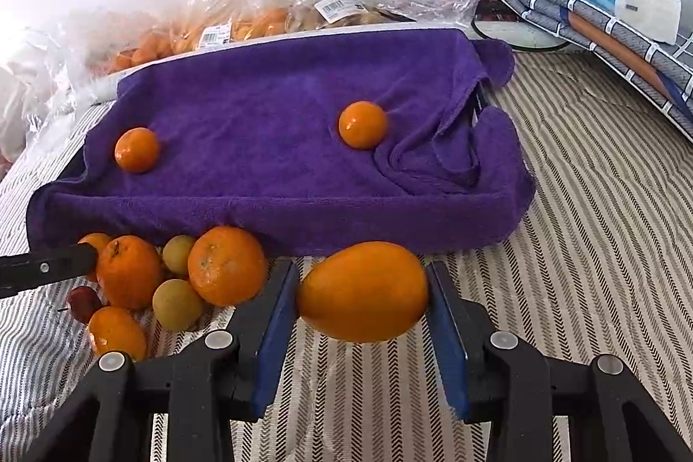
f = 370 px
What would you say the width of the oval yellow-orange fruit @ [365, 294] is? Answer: About 0.039 meters across.
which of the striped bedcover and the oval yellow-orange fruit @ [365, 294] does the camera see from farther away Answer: Probably the striped bedcover.
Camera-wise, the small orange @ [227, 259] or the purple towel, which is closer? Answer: Should be the small orange.
